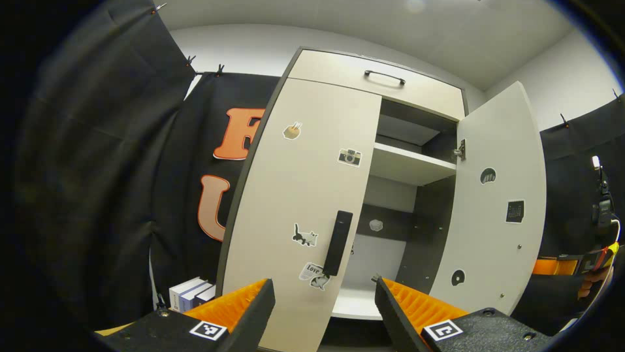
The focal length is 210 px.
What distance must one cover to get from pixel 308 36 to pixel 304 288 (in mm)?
2208

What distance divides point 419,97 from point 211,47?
2.097 metres

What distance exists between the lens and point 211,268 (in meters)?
0.863

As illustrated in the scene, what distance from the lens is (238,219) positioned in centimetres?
42.7

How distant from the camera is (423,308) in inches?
3.29

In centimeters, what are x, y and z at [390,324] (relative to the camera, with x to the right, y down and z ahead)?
(4.5, 10.2, 8.9)

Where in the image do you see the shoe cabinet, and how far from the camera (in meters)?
(367, 81), 0.515 meters

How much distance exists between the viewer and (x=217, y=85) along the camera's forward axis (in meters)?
1.070

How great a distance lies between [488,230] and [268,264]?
17.74 inches

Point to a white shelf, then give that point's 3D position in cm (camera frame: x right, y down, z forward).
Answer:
(411,167), at (27.4, -2.8, 53.6)

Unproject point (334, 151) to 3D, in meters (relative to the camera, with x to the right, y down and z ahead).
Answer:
(0.049, -0.062, 0.462)

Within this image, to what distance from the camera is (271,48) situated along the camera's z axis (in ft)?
5.094

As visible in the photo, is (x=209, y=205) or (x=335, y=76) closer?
(x=335, y=76)

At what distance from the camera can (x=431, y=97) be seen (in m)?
0.490

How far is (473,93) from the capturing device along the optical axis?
1.607 m

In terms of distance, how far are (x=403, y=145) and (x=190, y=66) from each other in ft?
4.179

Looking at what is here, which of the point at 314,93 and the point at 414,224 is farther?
the point at 414,224

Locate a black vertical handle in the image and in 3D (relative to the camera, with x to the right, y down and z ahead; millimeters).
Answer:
(337, 243), at (48, 150, 384)

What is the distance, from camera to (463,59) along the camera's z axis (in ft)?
4.608
